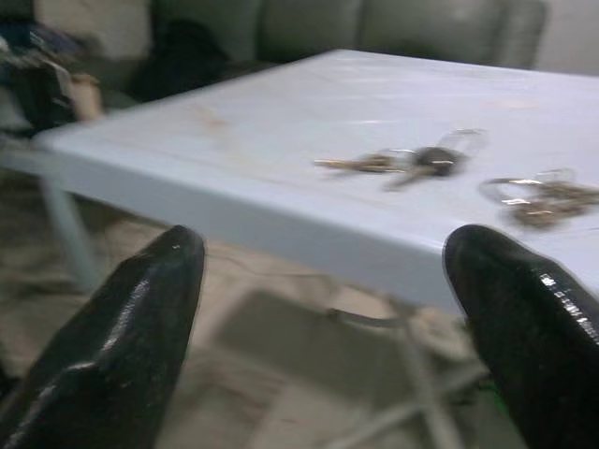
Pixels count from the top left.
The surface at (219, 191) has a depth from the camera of 0.242 m.
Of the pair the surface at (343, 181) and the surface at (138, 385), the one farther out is the surface at (343, 181).
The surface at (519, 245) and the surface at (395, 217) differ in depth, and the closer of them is the surface at (519, 245).
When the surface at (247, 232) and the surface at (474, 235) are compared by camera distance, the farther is the surface at (247, 232).
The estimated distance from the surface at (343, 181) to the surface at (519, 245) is 0.174 m.
